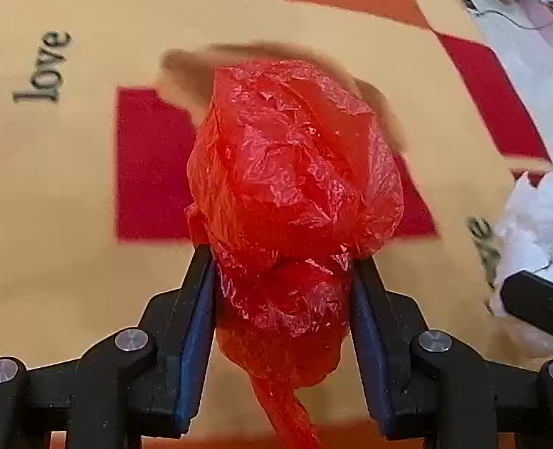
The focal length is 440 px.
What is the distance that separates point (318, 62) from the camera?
25.9 centimetres

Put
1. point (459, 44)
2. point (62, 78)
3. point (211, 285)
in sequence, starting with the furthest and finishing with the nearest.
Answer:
point (459, 44) > point (62, 78) > point (211, 285)

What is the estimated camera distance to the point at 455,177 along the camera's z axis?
246 millimetres

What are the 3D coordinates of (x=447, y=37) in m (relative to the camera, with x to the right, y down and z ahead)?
(0.143, -0.151, 0.321)

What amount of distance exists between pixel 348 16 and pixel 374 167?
0.763 feet

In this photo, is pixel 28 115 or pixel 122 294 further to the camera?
pixel 28 115

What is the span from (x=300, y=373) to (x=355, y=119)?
6.8cm

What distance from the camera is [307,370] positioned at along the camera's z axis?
0.114 m

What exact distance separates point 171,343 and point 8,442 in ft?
0.124

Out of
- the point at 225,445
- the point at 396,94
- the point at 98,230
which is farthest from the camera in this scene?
the point at 396,94

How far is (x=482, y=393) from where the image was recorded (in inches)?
2.61

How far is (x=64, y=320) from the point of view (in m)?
0.155

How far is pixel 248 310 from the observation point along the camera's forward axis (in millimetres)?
105

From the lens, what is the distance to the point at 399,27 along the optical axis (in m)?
0.305

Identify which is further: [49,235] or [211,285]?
[49,235]

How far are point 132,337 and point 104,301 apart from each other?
3.58 inches

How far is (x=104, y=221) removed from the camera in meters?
0.178

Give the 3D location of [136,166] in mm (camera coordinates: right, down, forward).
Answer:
(-65, -26, 194)

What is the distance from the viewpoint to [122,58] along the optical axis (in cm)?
21.9

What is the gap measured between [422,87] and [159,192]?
0.190 meters

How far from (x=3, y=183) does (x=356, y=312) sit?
0.161 m

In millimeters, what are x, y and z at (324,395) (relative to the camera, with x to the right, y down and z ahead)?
(19, 71, 170)
